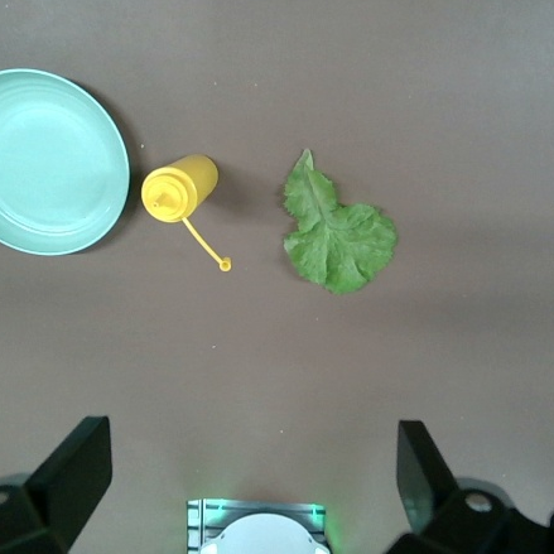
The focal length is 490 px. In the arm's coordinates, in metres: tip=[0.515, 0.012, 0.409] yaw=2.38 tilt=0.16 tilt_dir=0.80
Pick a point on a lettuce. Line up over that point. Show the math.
Lettuce: pixel (336, 231)
Where the gripper would land: (277, 208)
Error right in the picture ≈ 0.066 m
Error up in the picture ≈ -0.026 m
Picture right, in the arm's axes = (cos(yaw), sin(yaw)) = (cos(2.38), sin(2.38)) = (-0.724, 0.690)
Picture up, in the arm's axes = (-sin(yaw), cos(yaw)) = (-0.690, -0.724)
Move = error right * picture right + error up * picture up = 0.066 * (-0.724, 0.690) + (-0.026) * (-0.690, -0.724) = (-0.030, 0.064) m
New position = tip + move = (0.515, 0.012) + (-0.030, 0.064) = (0.485, 0.076) m
Length of the move = sqrt((-0.030)^2 + 0.064^2) = 0.071 m
Lined up before moving (within 0.02 m)? 0.071 >= 0.02, so no
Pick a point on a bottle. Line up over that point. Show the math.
Bottle: pixel (177, 191)
Where the gripper would land: (277, 208)
Error right in the picture ≈ -0.079 m
Error up in the picture ≈ 0.044 m
Picture right, in the arm's axes = (cos(yaw), sin(yaw)) = (cos(2.38), sin(2.38)) = (-0.724, 0.690)
Picture up, in the arm's axes = (-sin(yaw), cos(yaw)) = (-0.690, -0.724)
Move = error right * picture right + error up * picture up = -0.079 * (-0.724, 0.690) + 0.044 * (-0.690, -0.724) = (0.027, -0.086) m
New position = tip + move = (0.515, 0.012) + (0.027, -0.086) = (0.542, -0.074) m
Length of the move = sqrt(0.027^2 + (-0.086)^2) = 0.090 m
Lined up before moving (within 0.02 m)? 0.090 >= 0.02, so no
